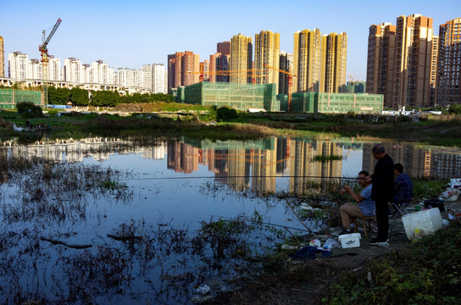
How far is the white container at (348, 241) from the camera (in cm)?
704.3
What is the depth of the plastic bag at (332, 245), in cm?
728.1
